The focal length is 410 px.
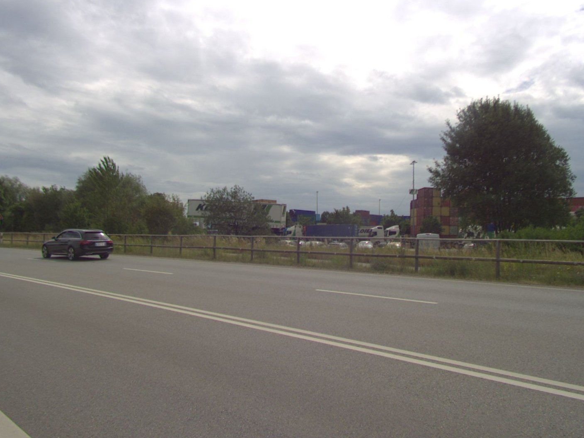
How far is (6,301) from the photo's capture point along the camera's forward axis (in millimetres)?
8679

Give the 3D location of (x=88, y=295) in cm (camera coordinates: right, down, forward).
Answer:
(-463, 170, 936)

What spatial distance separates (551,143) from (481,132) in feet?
20.1

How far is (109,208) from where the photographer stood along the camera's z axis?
48767 millimetres

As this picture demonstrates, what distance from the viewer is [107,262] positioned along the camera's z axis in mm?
19466

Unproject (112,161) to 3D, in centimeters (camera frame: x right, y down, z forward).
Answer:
(-1956, -606, 4515)

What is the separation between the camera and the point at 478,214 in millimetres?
32393

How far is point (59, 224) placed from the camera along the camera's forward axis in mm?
61176

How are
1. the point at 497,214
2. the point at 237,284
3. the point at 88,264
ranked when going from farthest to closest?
1. the point at 497,214
2. the point at 88,264
3. the point at 237,284

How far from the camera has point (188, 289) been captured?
10329 millimetres

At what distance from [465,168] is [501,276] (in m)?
22.9

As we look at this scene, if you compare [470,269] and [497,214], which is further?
[497,214]

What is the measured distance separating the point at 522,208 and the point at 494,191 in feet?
8.56

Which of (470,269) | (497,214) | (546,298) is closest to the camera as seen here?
(546,298)

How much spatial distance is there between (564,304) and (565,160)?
98.0ft

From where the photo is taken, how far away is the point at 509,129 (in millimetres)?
32146

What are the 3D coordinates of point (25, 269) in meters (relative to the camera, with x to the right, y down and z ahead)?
(-10.29, 1.90, 15.92)

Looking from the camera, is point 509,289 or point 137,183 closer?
point 509,289

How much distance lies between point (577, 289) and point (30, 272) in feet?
54.7

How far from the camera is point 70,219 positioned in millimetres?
52049

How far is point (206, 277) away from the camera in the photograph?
42.6ft

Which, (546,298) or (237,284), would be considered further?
(237,284)

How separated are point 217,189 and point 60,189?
143 feet
